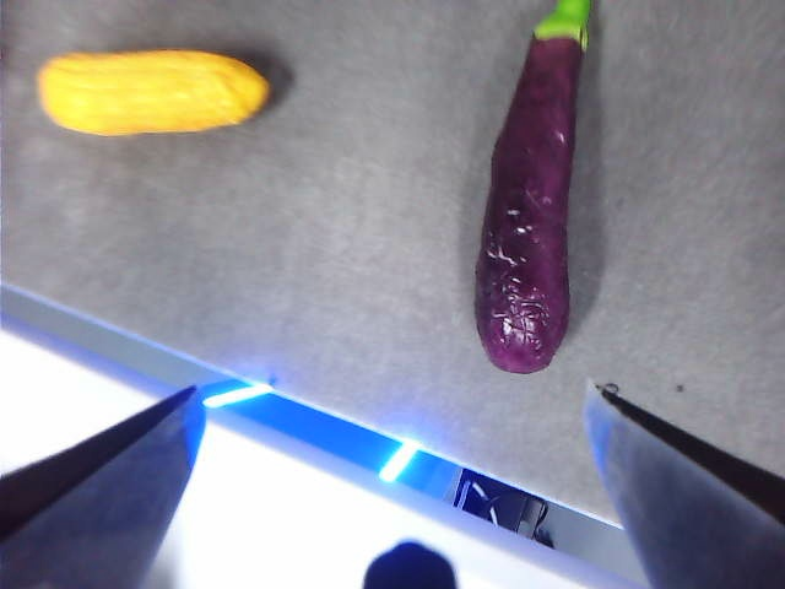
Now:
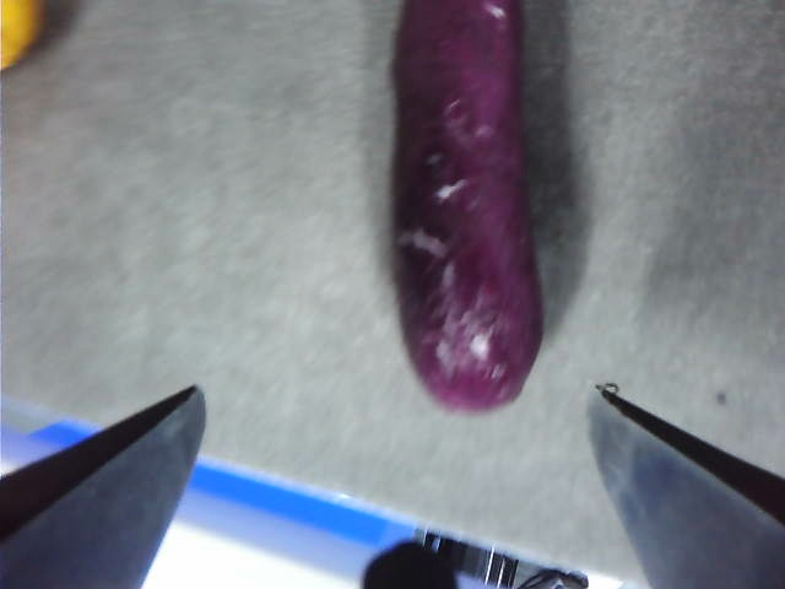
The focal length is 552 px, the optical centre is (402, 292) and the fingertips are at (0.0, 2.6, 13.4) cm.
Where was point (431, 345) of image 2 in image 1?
[499, 320]
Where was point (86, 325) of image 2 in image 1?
[244, 298]
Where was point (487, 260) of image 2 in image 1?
[540, 273]
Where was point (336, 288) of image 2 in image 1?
[429, 290]
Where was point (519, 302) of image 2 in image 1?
[556, 301]
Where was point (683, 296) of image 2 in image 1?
[660, 318]
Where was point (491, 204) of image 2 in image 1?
[546, 242]
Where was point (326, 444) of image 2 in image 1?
[404, 399]
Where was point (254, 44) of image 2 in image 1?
[401, 131]
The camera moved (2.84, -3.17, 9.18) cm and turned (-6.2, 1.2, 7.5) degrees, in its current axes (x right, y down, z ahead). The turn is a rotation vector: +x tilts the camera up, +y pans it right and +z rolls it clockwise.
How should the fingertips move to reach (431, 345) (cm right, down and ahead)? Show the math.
Same point in image 1: (499, 320)
Lens distortion: small
Without the rotation = (499, 320) rotated by (6.2, -1.2, -7.5) degrees = (486, 248)
Parallax in y = 248 - 345 = -97 px
Pixels from centre = 248 - 292 = -44 px
Depth = (focal length * move down - pixels from centre * move ahead) / parallax = (552 * (-3.17) - (-44) * 9.18) / (-97) = (-1749.84 - (-403.92)) / (-97) = -1345.92 / (-97) = 13.9 cm
Right of the camera = (x - centre x) * depth / focal length = (431 - 402) * 13.9 / 552 = 0.7 cm
Down from the camera = (y - centre y) * depth / focal length = (345 - 292) * 13.9 / 552 = 1.3 cm
Offset = (right, down, depth) - fingertips = (0.7, 1.3, 13.9) - (0.0, 2.6, 13.4) = (0.7, -1.3, 0.5) cm
Between the fingers? maybe
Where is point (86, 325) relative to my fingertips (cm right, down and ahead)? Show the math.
Same point in image 1: (244, 298)
Lens distortion: small
Without the rotation = (244, 298) rotated by (6.2, -1.2, -7.5) degrees = (229, 260)
Parallax in x = 229 - 86 = 143 px
Pixels from centre = 229 - 402 = -173 px
Depth = (focal length * move right - pixels from centre * move ahead) / parallax = (552 * 2.84 - (-173) * 9.18) / 143 = (1567.68 - (-1588.14)) / 143 = 3155.82 / 143 = 22.1 cm
Right of the camera = (x - centre x) * depth / focal length = (86 - 402) * 22.1 / 552 = -12.7 cm
Down from the camera = (y - centre y) * depth / focal length = (325 - 292) * 22.1 / 552 = 1.3 cm
Offset = (right, down, depth) - fingertips = (-12.7, 1.3, 22.1) - (0.0, 2.6, 13.4) = (-12.7, -1.3, 8.7) cm
Between the fingers? no
